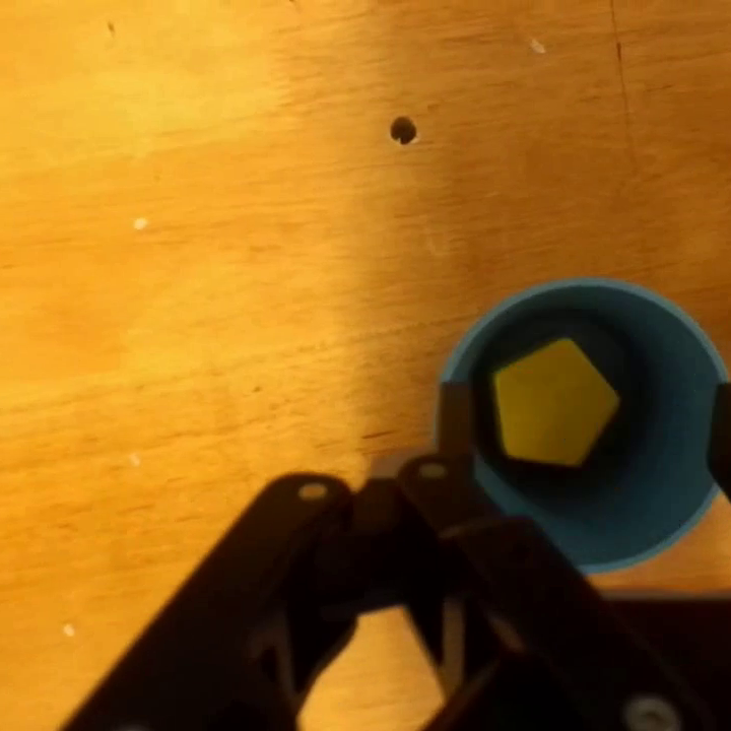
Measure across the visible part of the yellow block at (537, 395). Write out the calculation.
Actual span ≈ 3.9 cm
Opposite edges: (510, 362), (586, 454)
Apparent span = sqrt((586 - 510)^2 + (454 - 362)^2) = 119 px
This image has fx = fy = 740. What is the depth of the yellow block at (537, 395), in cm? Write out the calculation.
Distance from the camera = focal length * actual span / apparent span = 740 * 3.9 / 119 = 24.3 cm
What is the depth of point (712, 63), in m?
0.28
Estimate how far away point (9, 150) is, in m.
0.29
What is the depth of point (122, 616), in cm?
30.2
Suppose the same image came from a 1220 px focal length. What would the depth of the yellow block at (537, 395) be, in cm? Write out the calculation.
Distance from the camera = focal length * actual span / apparent span = 1220 * 3.9 / 119 = 40.0 cm
